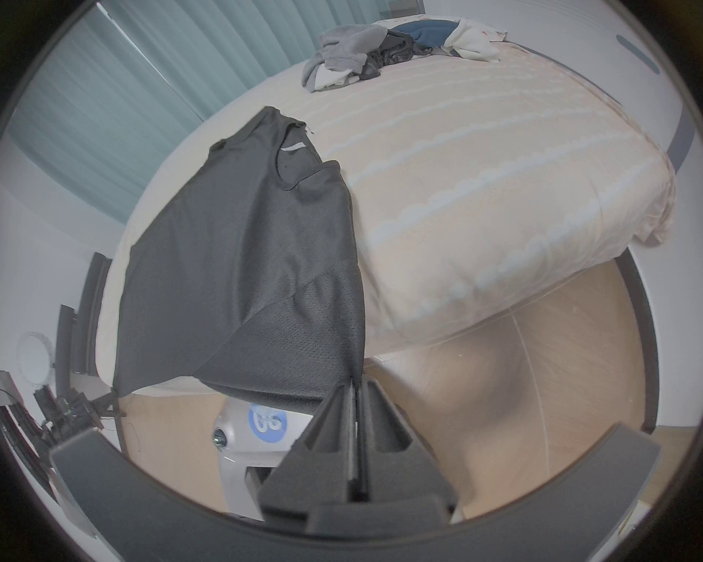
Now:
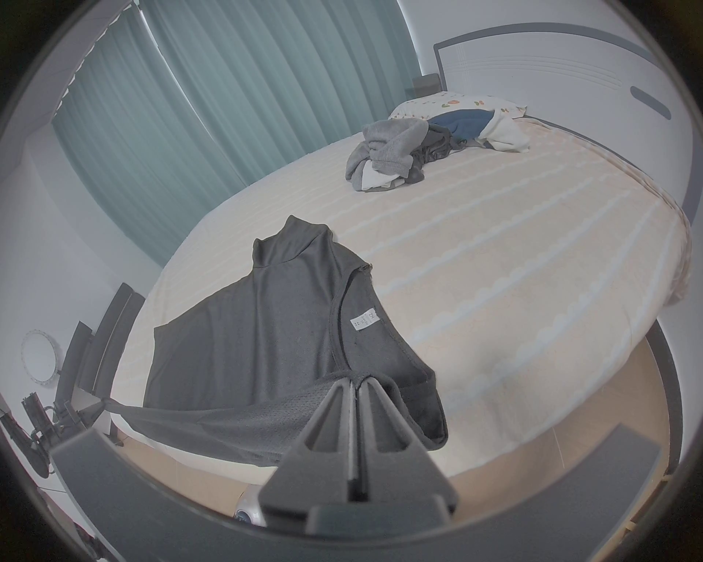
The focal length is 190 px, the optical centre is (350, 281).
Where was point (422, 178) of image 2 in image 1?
[377, 75]
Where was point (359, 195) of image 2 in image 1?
[313, 95]
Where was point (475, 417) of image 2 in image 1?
[411, 244]
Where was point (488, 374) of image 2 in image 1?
[423, 203]
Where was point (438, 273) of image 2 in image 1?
[377, 134]
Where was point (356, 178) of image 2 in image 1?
[310, 81]
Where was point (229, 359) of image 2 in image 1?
[184, 253]
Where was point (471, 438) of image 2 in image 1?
[408, 270]
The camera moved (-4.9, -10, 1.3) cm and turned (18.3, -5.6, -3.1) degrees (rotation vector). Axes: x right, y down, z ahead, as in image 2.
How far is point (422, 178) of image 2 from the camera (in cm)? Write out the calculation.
Match in image 1: (377, 75)
Lens distortion: too large to triangulate
Depth ≈ 38.1 cm
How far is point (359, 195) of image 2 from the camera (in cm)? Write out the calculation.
Match in image 1: (313, 95)
Lens distortion: too large to triangulate
Depth ≈ 42.8 cm
